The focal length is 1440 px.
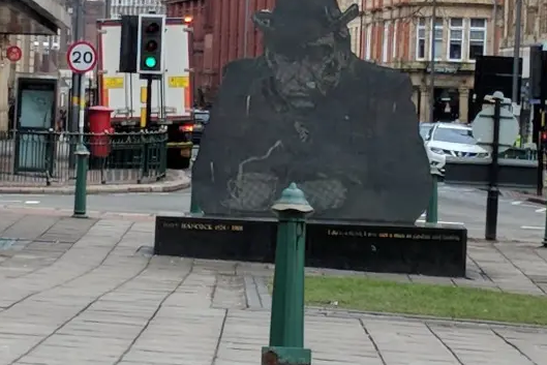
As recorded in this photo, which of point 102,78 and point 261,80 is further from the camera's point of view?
point 102,78

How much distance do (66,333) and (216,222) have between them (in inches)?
265

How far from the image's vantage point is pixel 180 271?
1582 cm

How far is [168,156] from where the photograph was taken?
134 feet

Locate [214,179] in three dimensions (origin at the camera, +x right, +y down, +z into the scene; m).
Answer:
(-0.71, -0.04, 17.41)

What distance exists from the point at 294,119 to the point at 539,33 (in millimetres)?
47058

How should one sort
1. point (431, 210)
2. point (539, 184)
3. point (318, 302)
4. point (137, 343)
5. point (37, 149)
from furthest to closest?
point (539, 184), point (37, 149), point (431, 210), point (318, 302), point (137, 343)

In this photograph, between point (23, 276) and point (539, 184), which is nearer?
point (23, 276)

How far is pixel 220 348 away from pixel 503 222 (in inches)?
694

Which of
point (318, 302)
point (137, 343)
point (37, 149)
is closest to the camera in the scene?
point (137, 343)

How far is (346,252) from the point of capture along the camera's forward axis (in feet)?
55.6

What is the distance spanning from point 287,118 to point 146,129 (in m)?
19.2

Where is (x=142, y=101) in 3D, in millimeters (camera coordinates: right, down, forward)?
(-3927, -2411, 42929)

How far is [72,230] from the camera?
20.1m

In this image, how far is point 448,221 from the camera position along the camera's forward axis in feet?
87.6

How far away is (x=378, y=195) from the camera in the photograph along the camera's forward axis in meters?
17.2

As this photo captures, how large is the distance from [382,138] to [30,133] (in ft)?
46.1

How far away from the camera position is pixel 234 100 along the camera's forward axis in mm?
17352

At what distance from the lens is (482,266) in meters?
18.4

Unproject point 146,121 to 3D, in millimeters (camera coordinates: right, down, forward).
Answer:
(-3187, -1528, 35986)

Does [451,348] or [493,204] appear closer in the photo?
[451,348]

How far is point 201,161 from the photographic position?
685 inches

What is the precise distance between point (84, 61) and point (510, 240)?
16.3 m
